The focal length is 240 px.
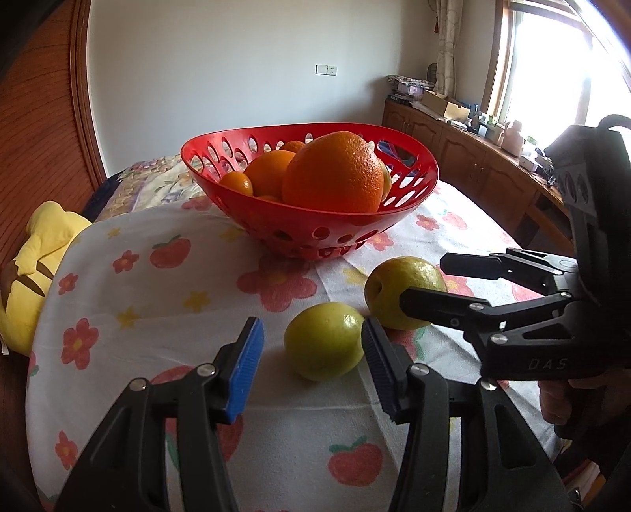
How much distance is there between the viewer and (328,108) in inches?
68.03

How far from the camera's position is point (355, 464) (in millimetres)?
110

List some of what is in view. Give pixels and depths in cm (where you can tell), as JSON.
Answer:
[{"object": "red perforated basket", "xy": [417, 157], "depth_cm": 22.8}, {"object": "small green-yellow fruit", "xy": [323, 340], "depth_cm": 12.8}, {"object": "yellow plush toy", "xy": [35, 259]}, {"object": "flowered white cloth", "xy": [157, 307], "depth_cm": 17.6}, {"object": "larger yellow-green pear", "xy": [398, 287]}]

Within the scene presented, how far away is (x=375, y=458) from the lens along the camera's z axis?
11.3 centimetres

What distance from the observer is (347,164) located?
0.151 metres

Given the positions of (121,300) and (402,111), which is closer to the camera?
(121,300)

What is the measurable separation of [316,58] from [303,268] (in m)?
1.947

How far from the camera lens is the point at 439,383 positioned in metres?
0.066

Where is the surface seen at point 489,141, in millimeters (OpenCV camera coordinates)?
(1158, -795, 1127)

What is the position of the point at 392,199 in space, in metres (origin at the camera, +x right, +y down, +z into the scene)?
(0.087, -0.069, 0.250)

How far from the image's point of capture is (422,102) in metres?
1.411

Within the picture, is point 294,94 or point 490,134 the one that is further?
point 294,94

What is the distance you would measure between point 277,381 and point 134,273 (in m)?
0.179

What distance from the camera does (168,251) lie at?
0.225 m

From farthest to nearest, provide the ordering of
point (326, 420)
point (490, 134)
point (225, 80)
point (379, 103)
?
1. point (379, 103)
2. point (225, 80)
3. point (490, 134)
4. point (326, 420)

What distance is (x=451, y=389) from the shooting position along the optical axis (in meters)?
0.066

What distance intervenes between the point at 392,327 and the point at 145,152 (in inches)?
86.17

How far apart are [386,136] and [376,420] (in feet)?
0.976
